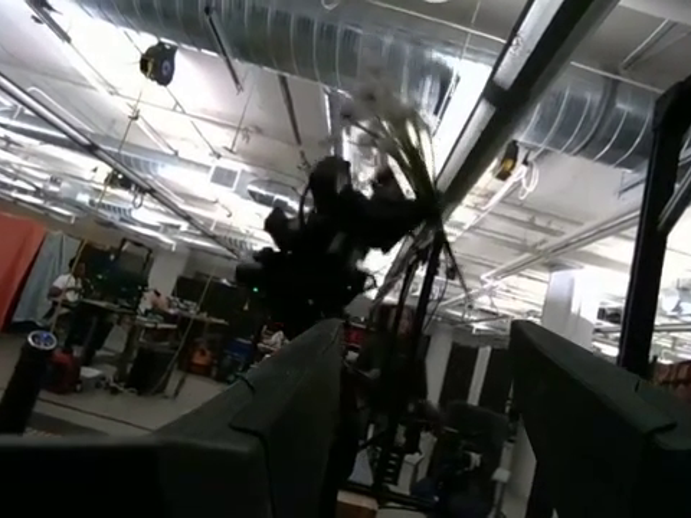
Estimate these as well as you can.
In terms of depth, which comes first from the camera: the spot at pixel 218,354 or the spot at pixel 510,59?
the spot at pixel 510,59

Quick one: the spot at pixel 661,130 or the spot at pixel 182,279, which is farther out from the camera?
the spot at pixel 182,279

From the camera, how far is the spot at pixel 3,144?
5.66m

